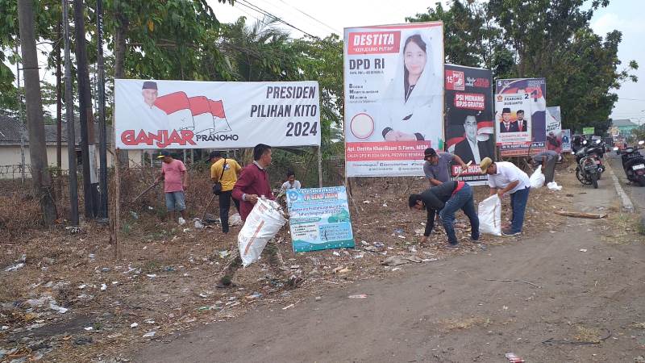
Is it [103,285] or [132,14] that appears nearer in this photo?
[103,285]

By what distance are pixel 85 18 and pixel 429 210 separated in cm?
868

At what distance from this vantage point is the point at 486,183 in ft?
37.6

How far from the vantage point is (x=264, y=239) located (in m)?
5.68

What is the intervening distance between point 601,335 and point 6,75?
11122mm

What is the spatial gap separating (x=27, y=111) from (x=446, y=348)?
918 centimetres

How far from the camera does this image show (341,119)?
66.0 feet

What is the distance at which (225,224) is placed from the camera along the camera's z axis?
348 inches

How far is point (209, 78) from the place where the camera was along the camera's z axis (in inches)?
522

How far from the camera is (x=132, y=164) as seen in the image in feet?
34.1

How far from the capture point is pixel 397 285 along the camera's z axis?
5.73 metres

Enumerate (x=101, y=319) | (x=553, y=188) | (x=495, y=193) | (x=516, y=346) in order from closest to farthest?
(x=516, y=346) < (x=101, y=319) < (x=495, y=193) < (x=553, y=188)

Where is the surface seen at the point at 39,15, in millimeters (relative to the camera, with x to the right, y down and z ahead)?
(-6016, -3517, 10805)

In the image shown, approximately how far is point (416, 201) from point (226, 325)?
350cm

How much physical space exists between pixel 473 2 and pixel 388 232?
1879 centimetres

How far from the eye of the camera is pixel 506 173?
26.8 ft

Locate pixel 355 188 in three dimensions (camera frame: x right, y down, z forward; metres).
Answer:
(0.92, 0.19, 13.95)

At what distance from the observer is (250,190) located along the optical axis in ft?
19.5

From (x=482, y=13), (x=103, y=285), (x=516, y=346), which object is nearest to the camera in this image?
(x=516, y=346)

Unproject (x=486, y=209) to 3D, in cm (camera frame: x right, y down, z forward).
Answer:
(267, 45, 829)

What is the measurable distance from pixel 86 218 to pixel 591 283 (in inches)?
332

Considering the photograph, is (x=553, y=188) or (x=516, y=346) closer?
(x=516, y=346)

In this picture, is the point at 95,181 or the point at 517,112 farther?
the point at 517,112
